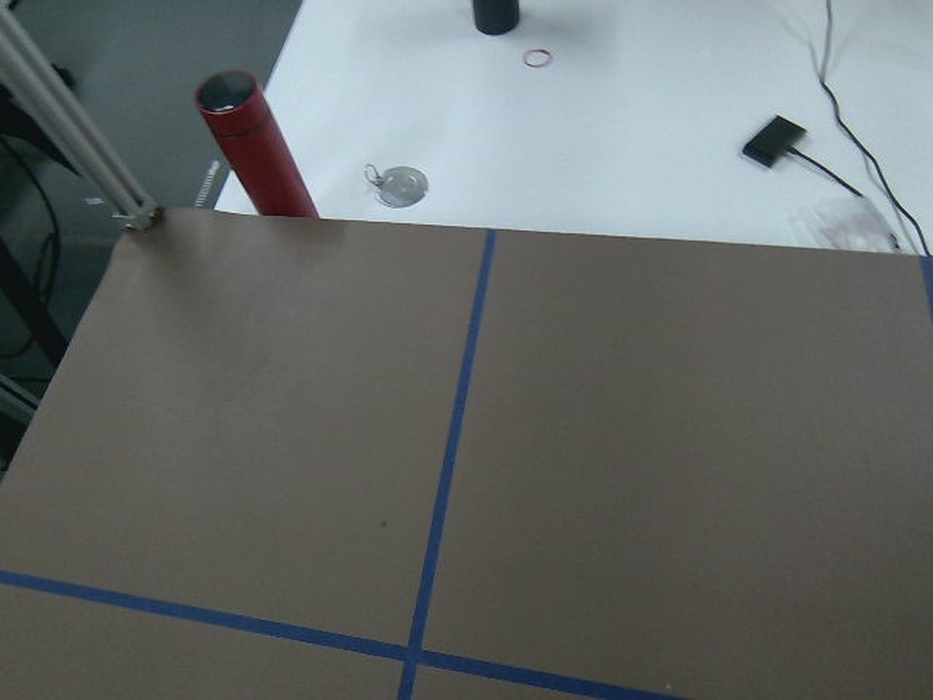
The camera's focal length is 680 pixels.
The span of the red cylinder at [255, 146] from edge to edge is 5.9 cm.
